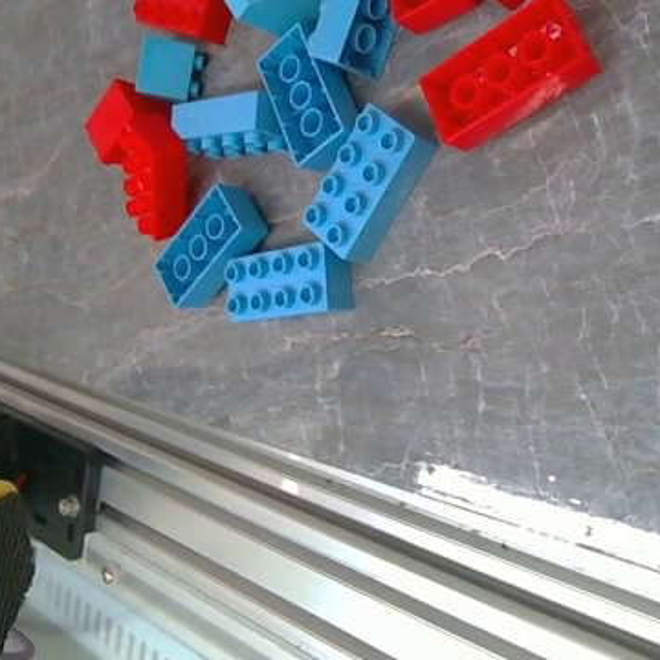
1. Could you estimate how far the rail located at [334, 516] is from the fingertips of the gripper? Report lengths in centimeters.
26.3 centimeters
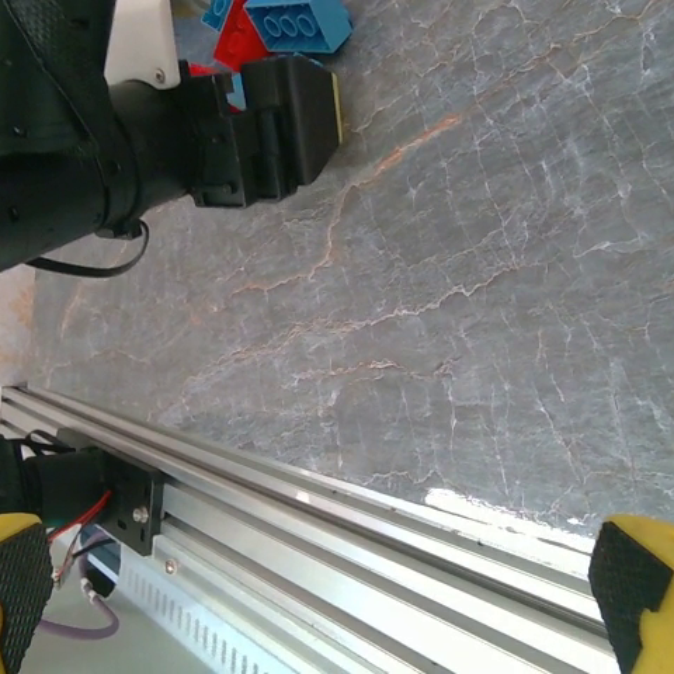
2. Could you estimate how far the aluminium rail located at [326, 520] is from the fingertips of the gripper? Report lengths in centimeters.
23.8 centimeters
